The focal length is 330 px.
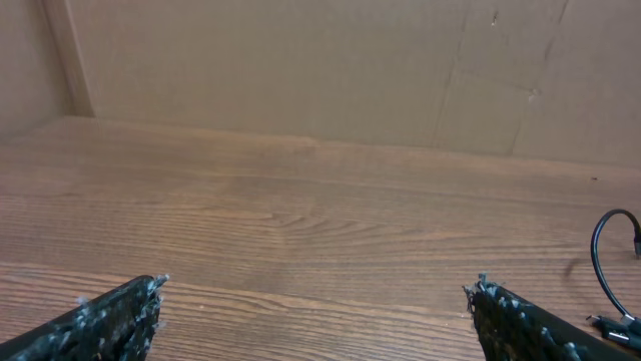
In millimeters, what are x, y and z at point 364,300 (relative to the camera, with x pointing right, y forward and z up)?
(40, 302, -111)

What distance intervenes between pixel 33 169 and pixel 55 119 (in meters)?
0.22

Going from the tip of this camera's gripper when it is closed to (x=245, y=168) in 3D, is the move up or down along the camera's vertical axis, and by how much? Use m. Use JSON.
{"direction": "up", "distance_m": 0.052}

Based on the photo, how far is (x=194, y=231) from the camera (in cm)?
37.0

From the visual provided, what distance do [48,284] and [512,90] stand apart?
0.69 metres

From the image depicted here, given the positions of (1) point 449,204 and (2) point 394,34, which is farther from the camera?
(2) point 394,34

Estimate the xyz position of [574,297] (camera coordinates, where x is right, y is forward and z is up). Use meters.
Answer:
(0.251, 0.319, -0.115)

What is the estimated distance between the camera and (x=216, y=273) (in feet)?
1.05

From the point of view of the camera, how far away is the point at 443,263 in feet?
1.15

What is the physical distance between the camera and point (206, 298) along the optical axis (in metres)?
0.29

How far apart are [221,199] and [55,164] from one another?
0.901 ft

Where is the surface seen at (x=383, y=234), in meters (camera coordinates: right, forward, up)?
(0.073, 0.387, -0.063)

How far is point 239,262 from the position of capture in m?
0.33

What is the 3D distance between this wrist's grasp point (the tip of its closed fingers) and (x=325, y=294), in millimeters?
222

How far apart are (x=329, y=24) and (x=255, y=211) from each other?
0.33 m

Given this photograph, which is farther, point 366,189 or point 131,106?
point 131,106

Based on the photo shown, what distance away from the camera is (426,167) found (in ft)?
1.79

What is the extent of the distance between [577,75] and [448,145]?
231 mm

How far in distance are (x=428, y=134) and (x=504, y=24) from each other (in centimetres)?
21.0

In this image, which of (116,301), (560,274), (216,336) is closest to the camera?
(116,301)

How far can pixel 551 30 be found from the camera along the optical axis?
511mm

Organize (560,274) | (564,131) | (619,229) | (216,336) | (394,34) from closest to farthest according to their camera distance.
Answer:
(216,336)
(560,274)
(619,229)
(394,34)
(564,131)

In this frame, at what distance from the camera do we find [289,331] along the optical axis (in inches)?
10.65

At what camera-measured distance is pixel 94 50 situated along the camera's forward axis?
58.7 centimetres

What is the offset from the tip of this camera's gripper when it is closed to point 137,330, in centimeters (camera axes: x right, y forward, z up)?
(-4.7, -1.1, -0.5)

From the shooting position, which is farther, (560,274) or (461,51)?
(461,51)

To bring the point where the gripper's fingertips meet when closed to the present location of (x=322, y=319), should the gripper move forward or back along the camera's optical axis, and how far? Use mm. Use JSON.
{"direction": "forward", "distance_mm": 187}
